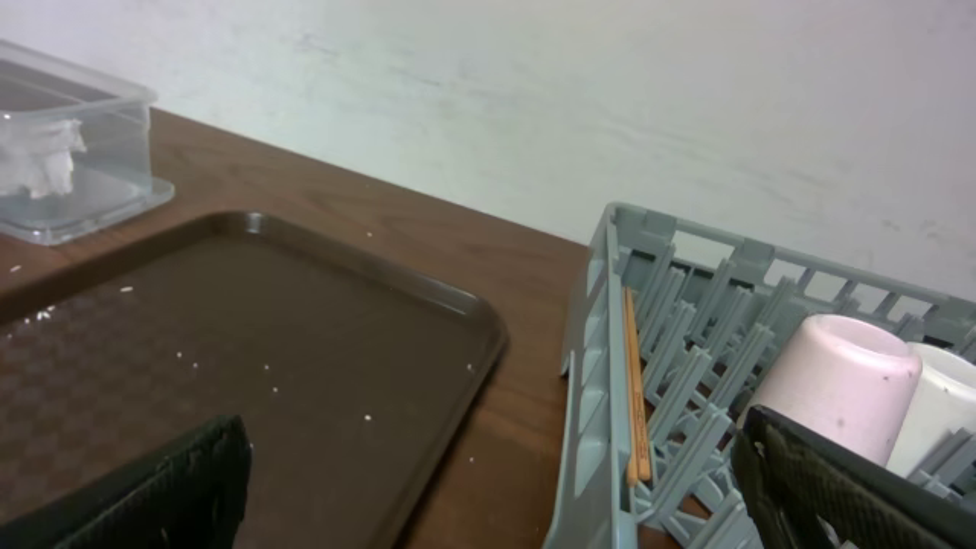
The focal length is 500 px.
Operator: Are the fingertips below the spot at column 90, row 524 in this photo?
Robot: no
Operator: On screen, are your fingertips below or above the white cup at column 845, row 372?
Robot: below
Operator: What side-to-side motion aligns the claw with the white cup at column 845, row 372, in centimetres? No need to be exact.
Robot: right by 19
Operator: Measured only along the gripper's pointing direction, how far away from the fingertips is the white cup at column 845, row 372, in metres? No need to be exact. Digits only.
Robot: 0.14
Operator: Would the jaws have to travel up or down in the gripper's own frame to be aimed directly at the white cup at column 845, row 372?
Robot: down
